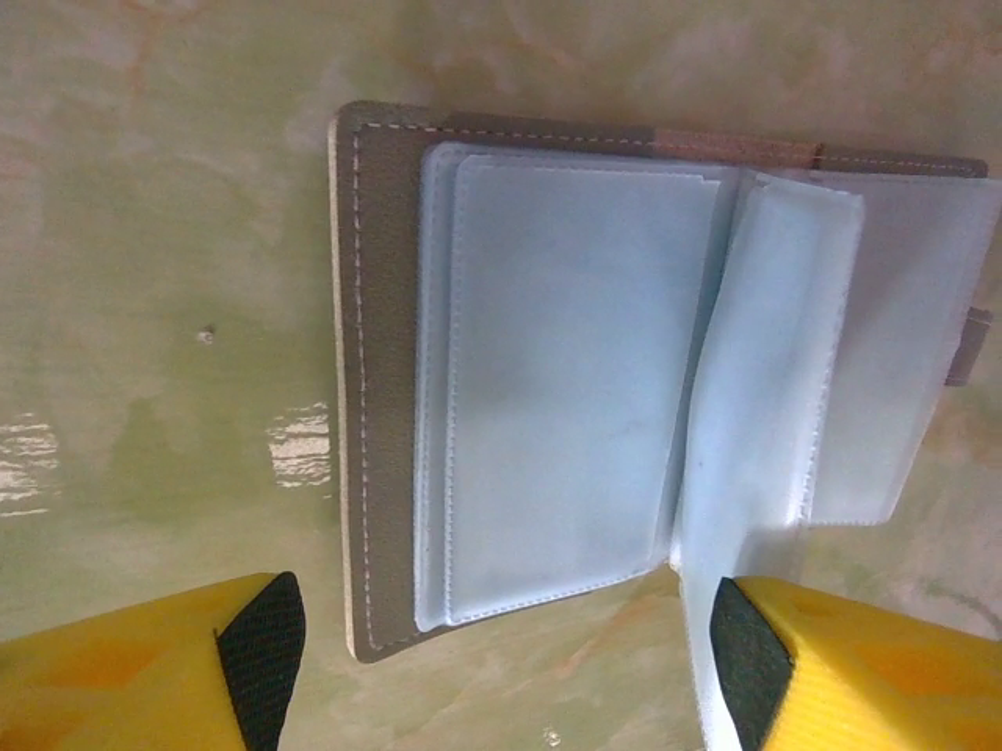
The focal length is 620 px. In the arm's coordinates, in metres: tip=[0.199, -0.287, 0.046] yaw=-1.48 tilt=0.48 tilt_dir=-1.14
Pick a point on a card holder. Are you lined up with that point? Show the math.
Card holder: at (384, 391)
Going straight down, the gripper lands at: (450, 490)
Offset right in the picture: about -0.011 m
Offset up in the picture: about 0.022 m
Picture right, in the arm's axes = (cos(yaw), sin(yaw)) = (cos(-1.48), sin(-1.48)) = (0.091, -0.996)
Picture up, in the arm's axes = (-sin(yaw), cos(yaw)) = (0.996, 0.091)
Move = offset right * picture right + offset up * picture up = -0.011 * (0.091, -0.996) + 0.022 * (0.996, 0.091) = (0.021, 0.013) m
Target = tip + move = (0.199, -0.287) + (0.021, 0.013) = (0.220, -0.274) m
Distance to move = sqrt(0.021^2 + 0.013^2) = 0.025 m
Lined up (within 0.02 m)? 0.025 >= 0.02, so no
